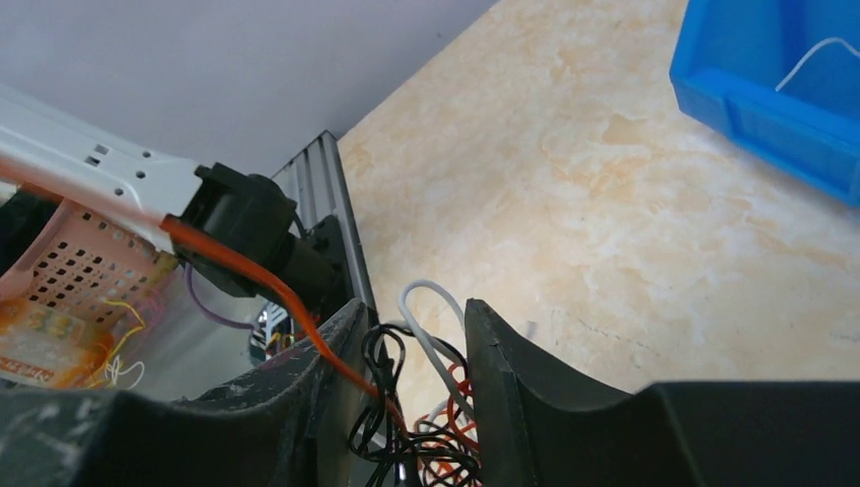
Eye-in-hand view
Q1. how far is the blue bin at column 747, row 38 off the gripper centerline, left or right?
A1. 18 cm to the right

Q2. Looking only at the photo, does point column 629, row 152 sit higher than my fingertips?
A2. yes

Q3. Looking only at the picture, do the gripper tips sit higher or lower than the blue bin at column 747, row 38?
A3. lower

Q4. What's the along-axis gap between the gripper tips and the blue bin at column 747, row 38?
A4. approx. 16 cm

